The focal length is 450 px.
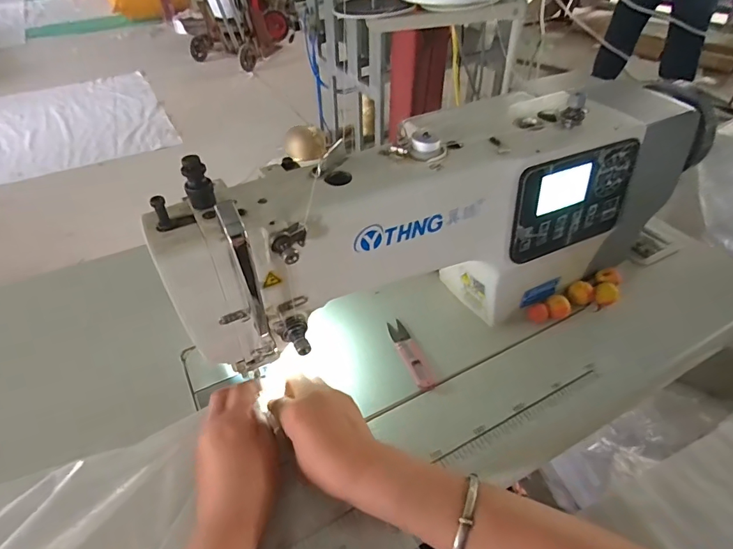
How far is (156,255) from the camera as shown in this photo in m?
0.30

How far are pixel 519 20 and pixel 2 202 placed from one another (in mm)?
2308

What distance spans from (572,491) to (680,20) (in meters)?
2.33

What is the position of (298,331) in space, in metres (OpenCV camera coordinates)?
(-0.057, 0.048, 0.376)

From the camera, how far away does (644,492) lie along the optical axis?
2.242 ft

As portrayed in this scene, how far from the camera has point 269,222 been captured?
32.1cm

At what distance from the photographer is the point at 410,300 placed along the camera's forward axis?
56.3 cm

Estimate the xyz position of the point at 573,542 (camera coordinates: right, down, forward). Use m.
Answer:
(0.140, 0.182, 0.304)

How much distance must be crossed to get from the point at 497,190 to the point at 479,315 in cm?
19.6

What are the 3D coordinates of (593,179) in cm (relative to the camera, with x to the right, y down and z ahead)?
(21.8, -9.1, 43.1)

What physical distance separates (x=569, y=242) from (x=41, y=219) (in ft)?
7.96

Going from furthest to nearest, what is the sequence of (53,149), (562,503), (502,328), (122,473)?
1. (53,149)
2. (562,503)
3. (502,328)
4. (122,473)

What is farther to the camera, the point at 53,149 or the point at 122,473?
the point at 53,149

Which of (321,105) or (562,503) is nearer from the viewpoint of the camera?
(562,503)

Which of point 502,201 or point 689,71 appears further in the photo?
point 689,71

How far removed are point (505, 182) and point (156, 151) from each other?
2.32 metres

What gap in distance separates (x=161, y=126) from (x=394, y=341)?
2.29m

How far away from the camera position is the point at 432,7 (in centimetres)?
64.5

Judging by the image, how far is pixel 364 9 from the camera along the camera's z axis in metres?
0.65

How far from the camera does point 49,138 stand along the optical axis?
7.605 feet

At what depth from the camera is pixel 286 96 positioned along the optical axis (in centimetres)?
266.9

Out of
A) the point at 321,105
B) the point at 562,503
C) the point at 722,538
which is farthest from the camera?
the point at 321,105

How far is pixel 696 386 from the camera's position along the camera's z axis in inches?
40.24
